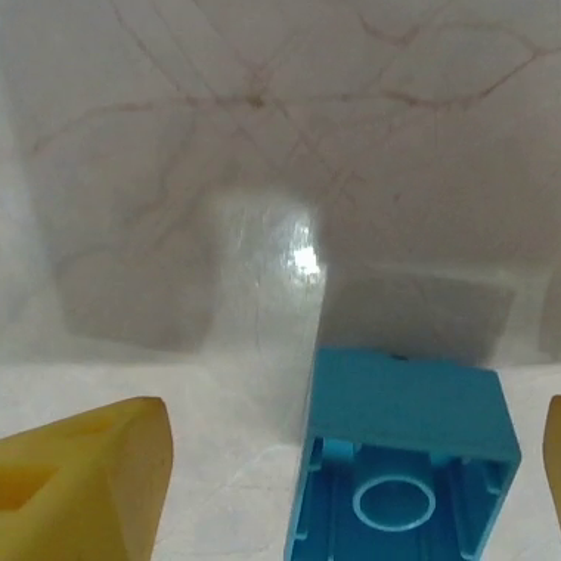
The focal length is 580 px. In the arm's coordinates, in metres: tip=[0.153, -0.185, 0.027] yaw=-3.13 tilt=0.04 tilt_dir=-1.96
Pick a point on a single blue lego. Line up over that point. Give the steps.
Single blue lego: pixel (406, 458)
Where the gripper would land: (356, 427)
Offset right in the image ≈ 0.008 m
Offset up in the image ≈ -0.002 m
Image right, in the arm's axes = (cos(yaw), sin(yaw)) = (cos(-3.13), sin(-3.13)) = (-1.000, -0.012)
Image up, in the arm's axes = (-sin(yaw), cos(yaw)) = (0.012, -1.000)
Move = offset right · image right + offset up · image up = 0.008 · (-1.000, -0.012) + (-0.002) · (0.012, -1.000) = (-0.008, 0.002) m
New position = tip + move = (0.153, -0.185) + (-0.008, 0.002) = (0.145, -0.183) m
Distance to move = √((-0.008)² + 0.002²) = 0.008 m
Lined up already (within 0.02 m)? 0.008 < 0.02, so yes
